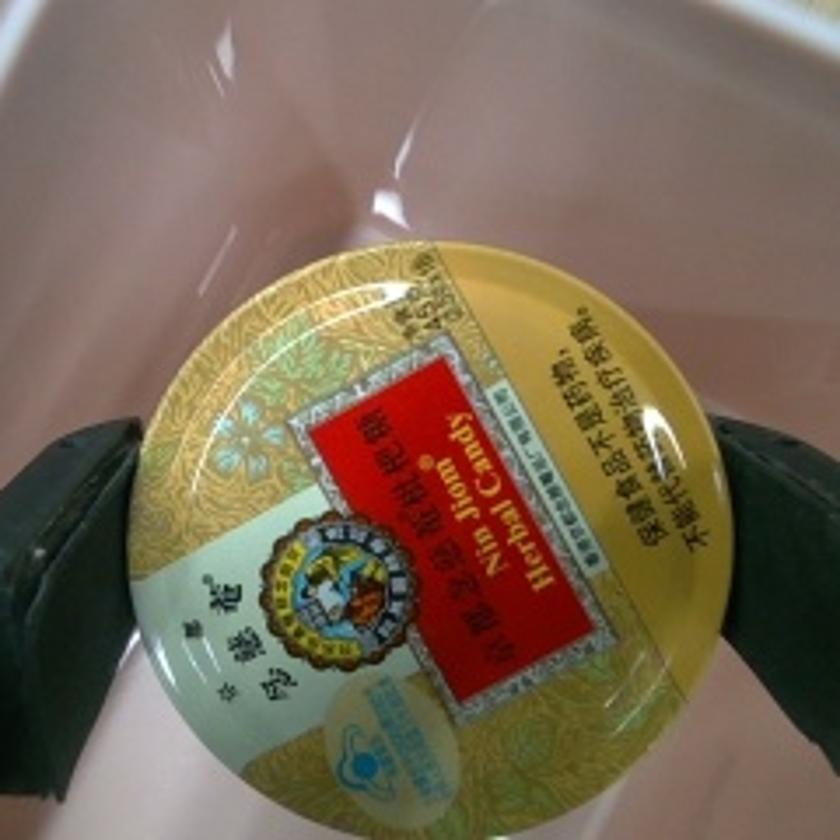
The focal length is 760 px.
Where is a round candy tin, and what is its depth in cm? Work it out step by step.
Location: (428, 537)
Endpoints: (131, 539), (729, 539)
Span in pixels = 729 - 131 = 598 px
True span ~ 6.7 cm
Depth = focal length * true span / span in pixels = 760 * 6.7 / 598 = 8.5 cm
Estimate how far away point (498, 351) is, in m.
0.083
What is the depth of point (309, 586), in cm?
8.4
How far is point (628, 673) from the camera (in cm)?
8.3
